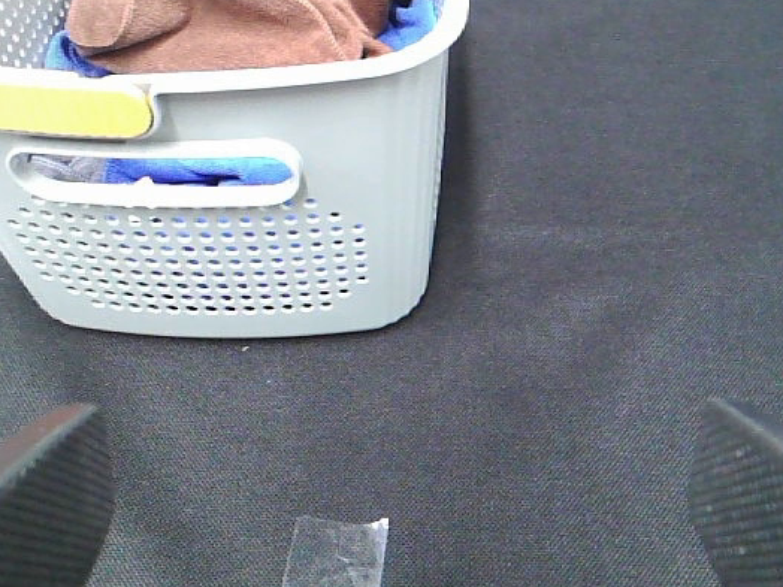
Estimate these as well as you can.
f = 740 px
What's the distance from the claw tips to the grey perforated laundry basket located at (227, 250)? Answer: 25.3 cm
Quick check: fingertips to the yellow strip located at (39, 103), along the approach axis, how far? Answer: 18.2 cm
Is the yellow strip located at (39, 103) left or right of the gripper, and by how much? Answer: left: 13.3 cm
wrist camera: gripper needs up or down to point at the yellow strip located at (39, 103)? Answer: up
